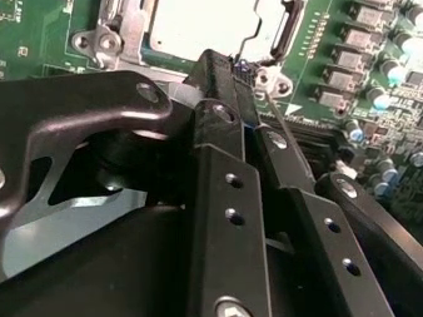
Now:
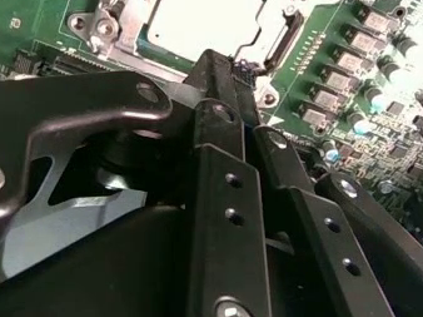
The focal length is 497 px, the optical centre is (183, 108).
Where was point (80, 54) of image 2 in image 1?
[89, 71]
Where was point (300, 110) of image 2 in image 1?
[316, 94]
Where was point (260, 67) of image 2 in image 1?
[267, 58]
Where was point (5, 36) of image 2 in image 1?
[16, 65]
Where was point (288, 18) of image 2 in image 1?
[287, 4]
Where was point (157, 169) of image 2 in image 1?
moved
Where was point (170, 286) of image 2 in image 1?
on the gripper
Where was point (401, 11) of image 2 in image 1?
out of view
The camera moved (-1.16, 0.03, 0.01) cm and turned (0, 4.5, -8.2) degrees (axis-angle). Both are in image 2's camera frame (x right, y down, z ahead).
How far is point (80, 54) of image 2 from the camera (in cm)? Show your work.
Same point in image 1: (89, 71)
Lens distortion: small
Corrected for the turn = (89, 71) rotated by (0, -4.5, 8.2) degrees = (54, 54)
Parallax in x = 54 − 80 = -26 px
Pixels from centre = 54 − 183 = -129 px
Depth = (focal length × move right − pixels from centre × move ahead) ÷ parallax = (497 × (-1.16) − (-129) × 0.01) ÷ (-26) = (-576.52 − (-1.29)) ÷ (-26) = -575.23 ÷ (-26) = 22.1 cm
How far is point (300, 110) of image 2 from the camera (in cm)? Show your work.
Same point in image 1: (316, 94)
Lens distortion: small
Corrected for the turn = (316, 94) rotated by (0, -4.5, 8.2) degrees = (276, 110)
Parallax in x = 276 − 300 = -24 px
Pixels from centre = 276 − 183 = 93 px
Depth = (focal length × move right − pixels from centre × move ahead) ÷ parallax = (497 × (-1.16) − 93 × 0.01) ÷ (-24) = (-576.52 − 0.93) ÷ (-24) = -577.45 ÷ (-24) = 24.1 cm
